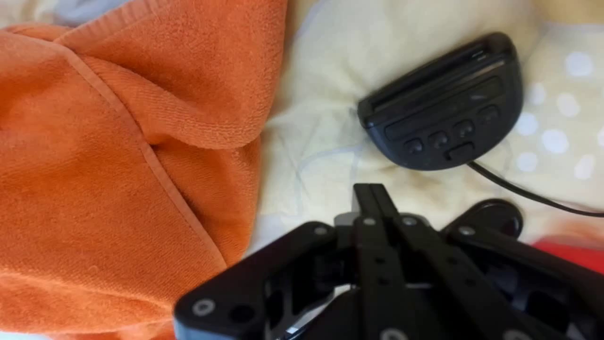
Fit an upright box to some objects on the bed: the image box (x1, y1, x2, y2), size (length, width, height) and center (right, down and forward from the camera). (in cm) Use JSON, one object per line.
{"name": "black electronic device", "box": [358, 33, 523, 170], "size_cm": [9.2, 6.2, 3.0], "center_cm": [9.0, -3.7, 21.9]}

